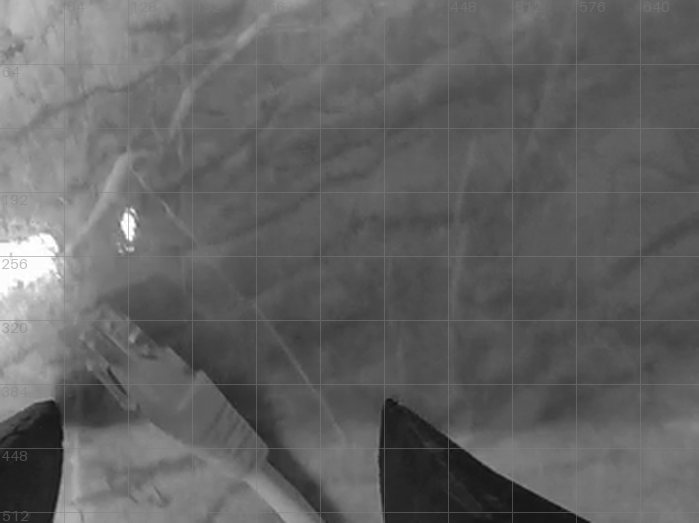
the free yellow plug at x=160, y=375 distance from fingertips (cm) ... 1.6
